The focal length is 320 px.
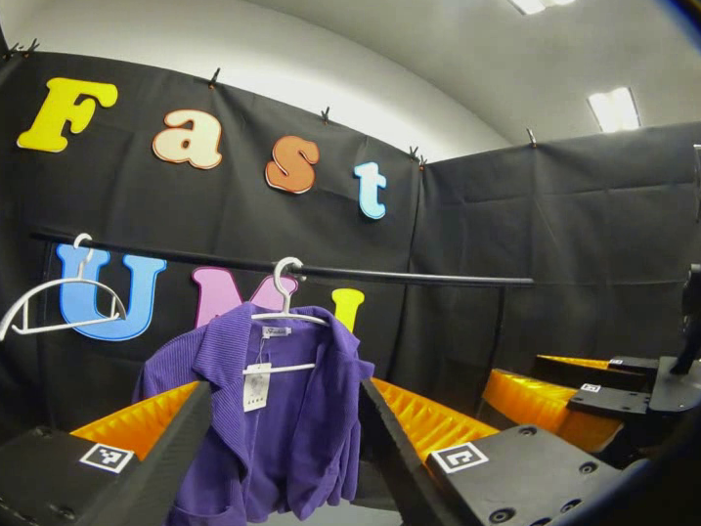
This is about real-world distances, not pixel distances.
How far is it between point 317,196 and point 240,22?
1.43 meters

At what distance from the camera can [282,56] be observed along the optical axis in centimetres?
139.4

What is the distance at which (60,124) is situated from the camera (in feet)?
1.75

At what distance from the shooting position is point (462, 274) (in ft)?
3.44

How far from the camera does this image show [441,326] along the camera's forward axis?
3.732 ft

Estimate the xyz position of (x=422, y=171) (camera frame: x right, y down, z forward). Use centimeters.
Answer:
(30.6, -40.9, 119.9)

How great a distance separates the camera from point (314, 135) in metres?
1.11

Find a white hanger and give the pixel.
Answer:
[286, 297]

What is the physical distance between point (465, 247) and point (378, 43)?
188.1 centimetres

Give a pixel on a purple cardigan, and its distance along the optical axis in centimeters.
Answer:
[267, 429], 45.0 centimeters

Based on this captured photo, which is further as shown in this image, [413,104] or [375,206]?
[413,104]

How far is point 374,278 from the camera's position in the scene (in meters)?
0.45

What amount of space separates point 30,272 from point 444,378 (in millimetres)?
1391

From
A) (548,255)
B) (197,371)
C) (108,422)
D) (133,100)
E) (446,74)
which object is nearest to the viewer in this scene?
(108,422)

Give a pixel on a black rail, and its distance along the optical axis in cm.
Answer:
(344, 273), 44.7 cm

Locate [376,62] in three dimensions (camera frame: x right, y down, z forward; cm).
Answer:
(26.5, -154.6, 174.5)

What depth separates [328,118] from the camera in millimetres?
1165

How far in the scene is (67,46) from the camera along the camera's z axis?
525 millimetres

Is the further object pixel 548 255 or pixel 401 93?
pixel 401 93

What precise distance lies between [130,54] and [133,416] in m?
1.46
